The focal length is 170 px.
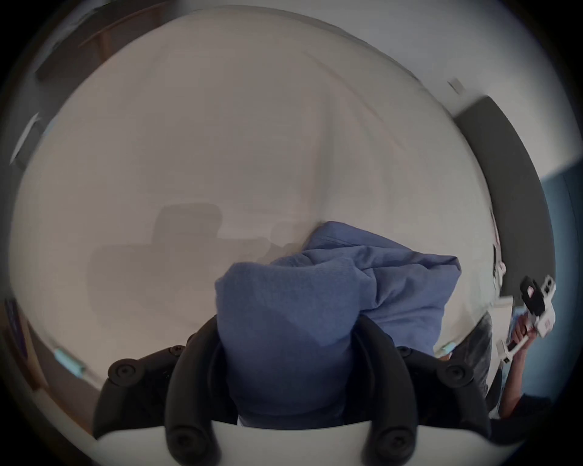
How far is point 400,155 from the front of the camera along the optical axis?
0.23 m

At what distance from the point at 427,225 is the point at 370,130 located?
172mm

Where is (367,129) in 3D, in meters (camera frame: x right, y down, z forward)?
(0.115, -0.159, 0.215)

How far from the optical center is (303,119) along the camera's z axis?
0.18 meters

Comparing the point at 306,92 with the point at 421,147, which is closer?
the point at 306,92

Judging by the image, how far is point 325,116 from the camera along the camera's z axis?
0.622 ft

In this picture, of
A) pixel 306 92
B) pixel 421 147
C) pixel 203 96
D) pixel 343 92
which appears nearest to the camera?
pixel 203 96

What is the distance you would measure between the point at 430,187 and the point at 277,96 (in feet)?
0.99

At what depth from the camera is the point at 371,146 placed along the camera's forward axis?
0.21 meters

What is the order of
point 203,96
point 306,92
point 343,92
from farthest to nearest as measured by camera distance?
point 343,92 > point 306,92 > point 203,96

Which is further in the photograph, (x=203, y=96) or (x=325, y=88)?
(x=325, y=88)

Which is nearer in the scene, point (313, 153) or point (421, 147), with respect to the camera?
point (313, 153)

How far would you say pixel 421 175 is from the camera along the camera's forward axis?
24.5 centimetres

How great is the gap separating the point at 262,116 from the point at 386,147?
0.19 m

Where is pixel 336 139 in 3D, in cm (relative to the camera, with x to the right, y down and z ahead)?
(5.4, -11.5, 18.5)

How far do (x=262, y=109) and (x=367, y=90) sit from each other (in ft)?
0.88

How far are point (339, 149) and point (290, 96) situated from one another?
0.10 metres

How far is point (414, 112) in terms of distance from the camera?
339 mm

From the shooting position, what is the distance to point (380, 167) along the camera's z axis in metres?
0.20

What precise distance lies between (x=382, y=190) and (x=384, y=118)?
7.28 inches

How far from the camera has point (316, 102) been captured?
19.3cm

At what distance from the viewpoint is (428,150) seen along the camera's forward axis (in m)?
0.29

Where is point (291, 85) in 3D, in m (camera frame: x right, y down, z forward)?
(0.000, -0.214, 0.188)
